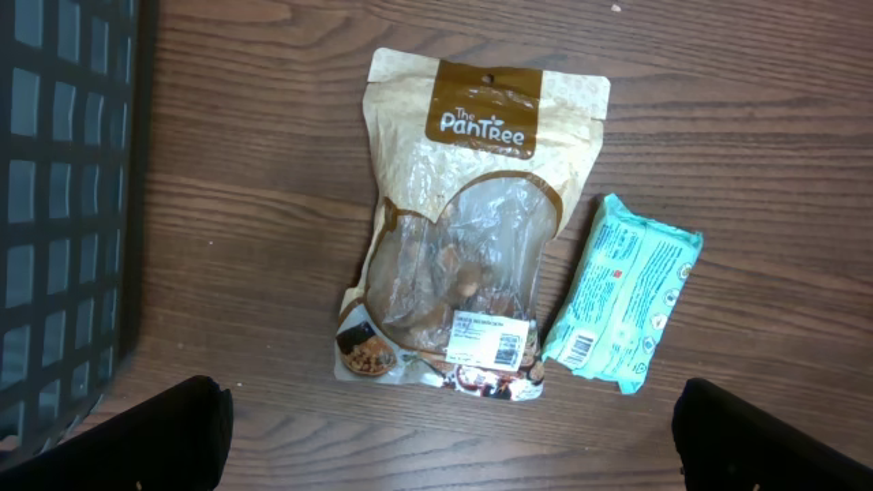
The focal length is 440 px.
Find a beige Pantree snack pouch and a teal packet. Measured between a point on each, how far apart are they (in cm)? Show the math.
Beige Pantree snack pouch: pixel (486, 134), depth ≈ 28.0 cm
Teal packet: pixel (641, 253), depth ≈ 29.2 cm
Gap across the image ≈ 12.9 cm
Depth gap = 29.2 - 28.0 = 1.2 cm
Straight-line distance = sqrt(gap across the image^2 + depth gap^2) = sqrt(12.9^2 + 1.2^2) = 13.0 cm
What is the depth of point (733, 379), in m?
0.336
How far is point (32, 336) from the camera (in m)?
0.198
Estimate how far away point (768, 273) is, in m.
0.327
